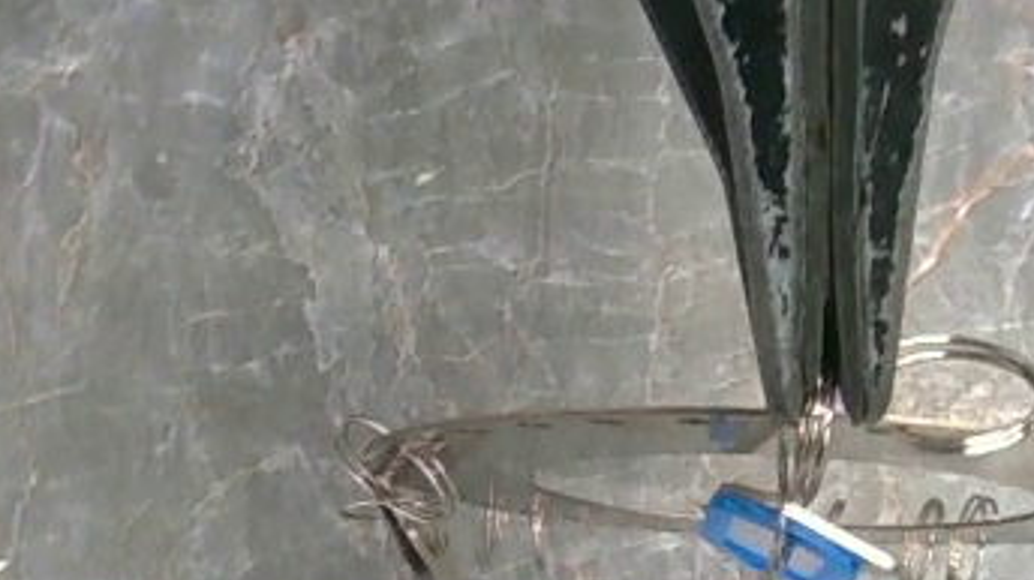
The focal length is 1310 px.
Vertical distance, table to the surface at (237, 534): 0.0 in.
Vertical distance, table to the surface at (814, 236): 8.8 in.
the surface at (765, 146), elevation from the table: 9.1 in.
